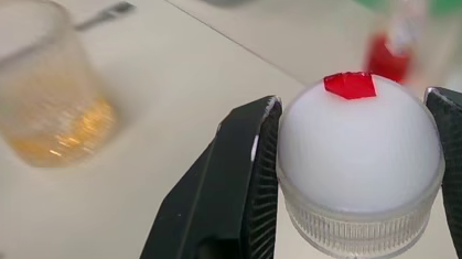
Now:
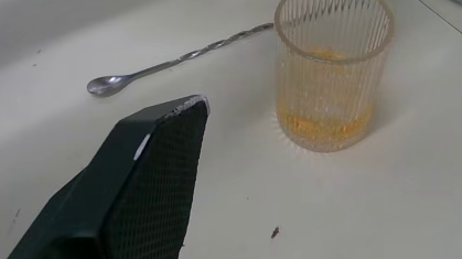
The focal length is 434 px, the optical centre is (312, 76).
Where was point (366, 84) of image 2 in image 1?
[61, 87]
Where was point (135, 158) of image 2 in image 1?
on the gripper
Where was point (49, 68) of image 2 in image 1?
out of view
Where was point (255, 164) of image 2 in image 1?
out of view
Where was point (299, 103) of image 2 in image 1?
out of view
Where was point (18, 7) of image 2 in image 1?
out of view
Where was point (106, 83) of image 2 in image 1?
out of view
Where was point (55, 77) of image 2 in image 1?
out of view
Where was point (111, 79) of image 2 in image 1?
out of view
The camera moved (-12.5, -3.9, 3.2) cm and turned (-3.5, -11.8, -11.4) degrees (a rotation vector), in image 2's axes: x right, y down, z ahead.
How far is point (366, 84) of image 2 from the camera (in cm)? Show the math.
In image 1: (61, 87)
Lens distortion: small
With the camera's turn undone = (61, 87) rotated by (3.5, 11.8, 11.4) degrees = (173, 24)
Disparity in x = 173 - 366 = -193 px
Pixels from centre = 173 - 312 = -139 px
Depth = (focal length * move right - pixels from centre * move ahead) / disparity = (434 * (-12.5) - (-139) * 3.2) / (-193) = (-5425 - (-444.8)) / (-193) = -4980.2 / (-193) = 25.8 cm
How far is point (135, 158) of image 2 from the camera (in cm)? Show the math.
In image 1: it moves with the camera, so can't triangulate
Depth: about 6.7 cm
